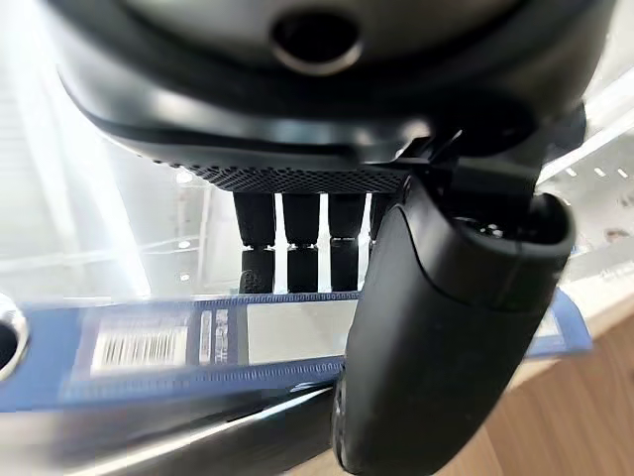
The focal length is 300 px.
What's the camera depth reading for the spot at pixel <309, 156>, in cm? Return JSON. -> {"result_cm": 6.6}
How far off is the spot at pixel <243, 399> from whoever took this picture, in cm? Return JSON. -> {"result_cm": 9.2}
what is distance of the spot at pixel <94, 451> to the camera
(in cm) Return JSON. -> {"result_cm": 9.3}
